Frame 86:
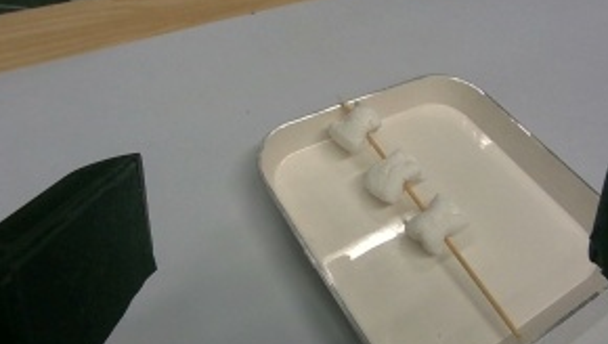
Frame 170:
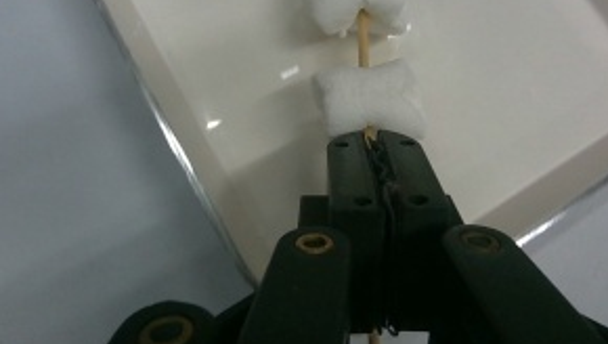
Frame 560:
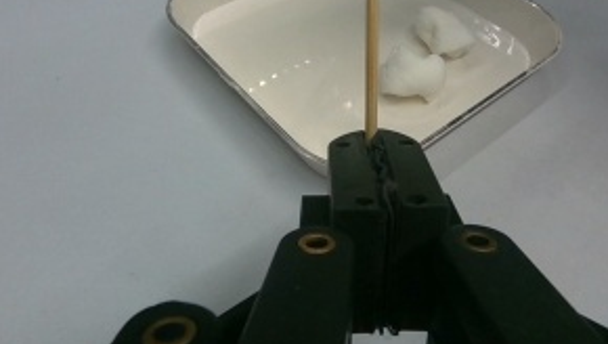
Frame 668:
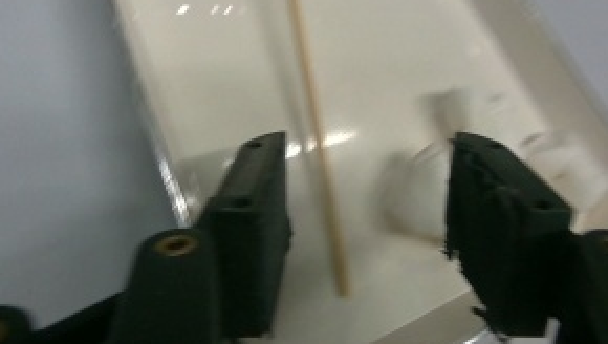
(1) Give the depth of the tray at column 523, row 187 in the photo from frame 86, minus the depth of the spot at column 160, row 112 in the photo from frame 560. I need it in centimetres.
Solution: 5 centimeters
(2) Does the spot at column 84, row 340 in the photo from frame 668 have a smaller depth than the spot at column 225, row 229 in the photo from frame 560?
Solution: yes
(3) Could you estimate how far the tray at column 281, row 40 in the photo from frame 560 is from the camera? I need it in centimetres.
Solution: approximately 23 centimeters
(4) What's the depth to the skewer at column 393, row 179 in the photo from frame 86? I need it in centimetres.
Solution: approximately 23 centimeters
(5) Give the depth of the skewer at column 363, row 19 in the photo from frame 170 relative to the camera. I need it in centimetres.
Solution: approximately 11 centimeters
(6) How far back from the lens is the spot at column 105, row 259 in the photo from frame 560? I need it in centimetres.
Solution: approximately 16 centimeters
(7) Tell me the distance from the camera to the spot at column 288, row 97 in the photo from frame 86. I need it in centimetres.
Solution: approximately 29 centimeters
